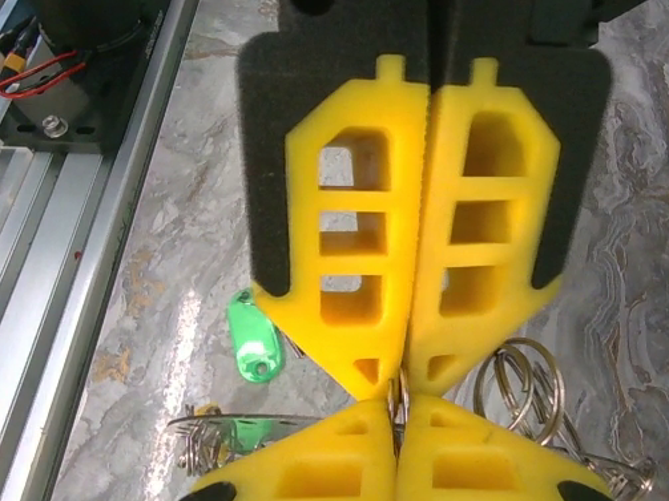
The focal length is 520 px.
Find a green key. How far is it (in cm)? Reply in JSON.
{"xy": [260, 351], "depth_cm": 25.2}
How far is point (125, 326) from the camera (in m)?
0.26
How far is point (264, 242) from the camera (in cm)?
7.6
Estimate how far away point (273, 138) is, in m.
0.07
